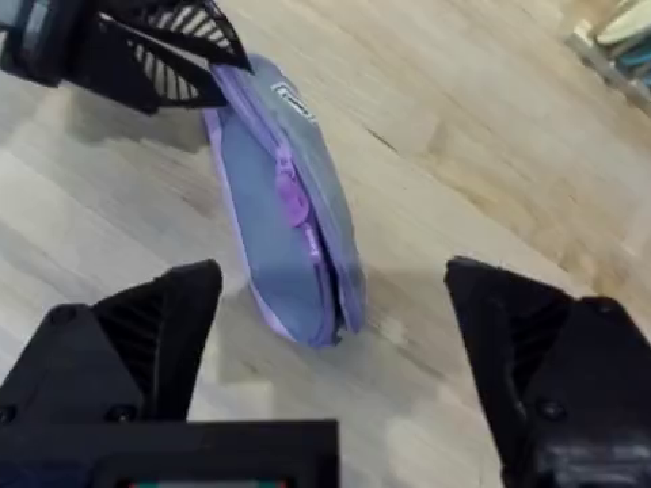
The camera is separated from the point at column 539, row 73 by 43 cm.
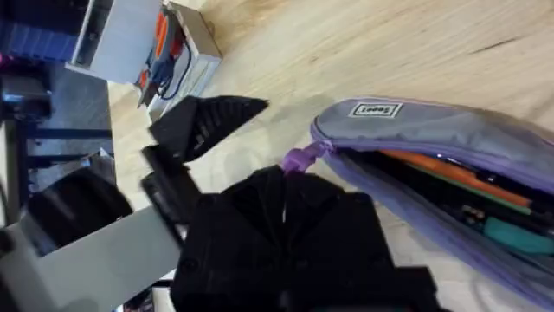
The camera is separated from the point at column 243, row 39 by 45 cm.
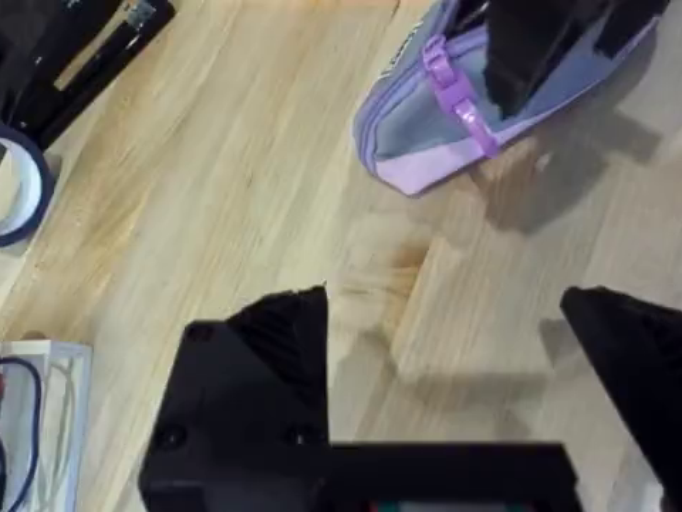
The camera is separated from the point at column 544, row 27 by 15 cm.
